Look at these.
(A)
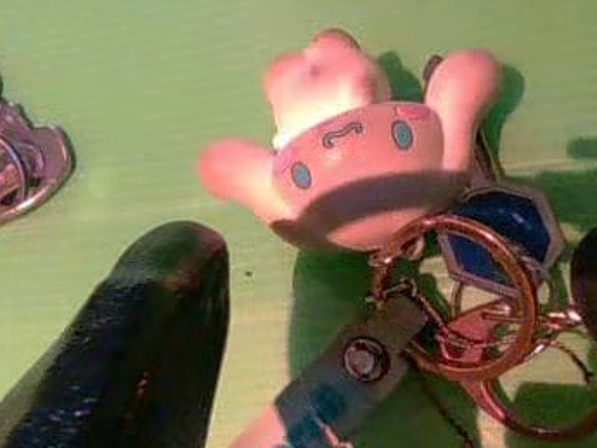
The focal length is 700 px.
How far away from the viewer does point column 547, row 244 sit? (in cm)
11.8 centimetres.
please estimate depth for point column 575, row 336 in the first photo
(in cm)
11.7 centimetres.
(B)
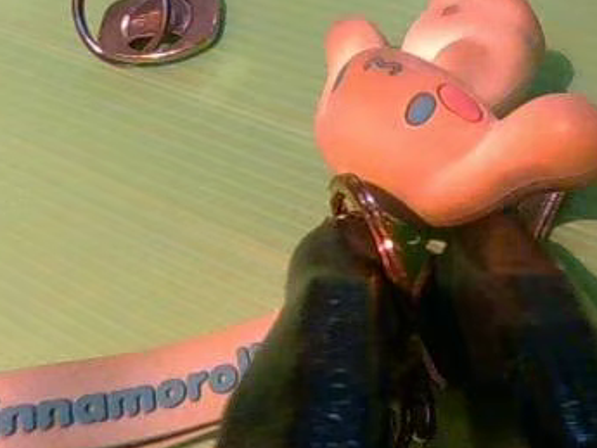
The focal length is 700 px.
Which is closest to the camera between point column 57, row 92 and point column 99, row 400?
Point column 99, row 400.
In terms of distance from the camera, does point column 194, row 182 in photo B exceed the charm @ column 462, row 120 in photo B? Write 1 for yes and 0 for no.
1
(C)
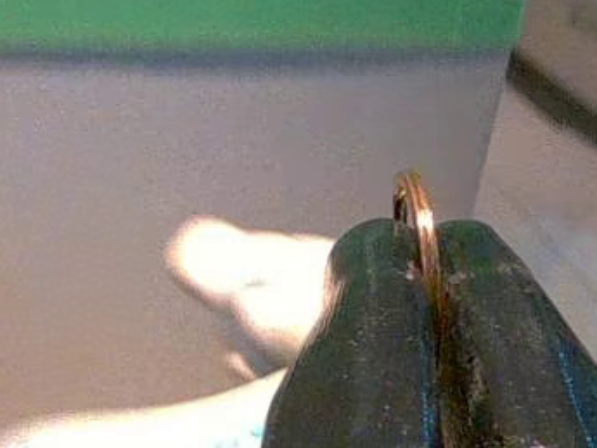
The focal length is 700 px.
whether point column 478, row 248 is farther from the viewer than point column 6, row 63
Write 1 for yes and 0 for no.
0
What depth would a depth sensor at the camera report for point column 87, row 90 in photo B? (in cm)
14.8 centimetres.
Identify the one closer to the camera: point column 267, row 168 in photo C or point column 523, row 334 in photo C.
Point column 523, row 334 in photo C.
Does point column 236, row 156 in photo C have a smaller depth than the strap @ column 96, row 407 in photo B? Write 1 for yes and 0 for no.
0
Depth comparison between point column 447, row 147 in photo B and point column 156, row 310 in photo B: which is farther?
Point column 156, row 310 in photo B.
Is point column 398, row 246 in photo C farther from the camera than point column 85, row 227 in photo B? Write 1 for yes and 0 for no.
0
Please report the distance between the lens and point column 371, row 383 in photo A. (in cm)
12.2 centimetres.
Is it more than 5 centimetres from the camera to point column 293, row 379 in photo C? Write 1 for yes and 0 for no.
1
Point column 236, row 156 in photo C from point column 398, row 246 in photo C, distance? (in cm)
62.6 centimetres.
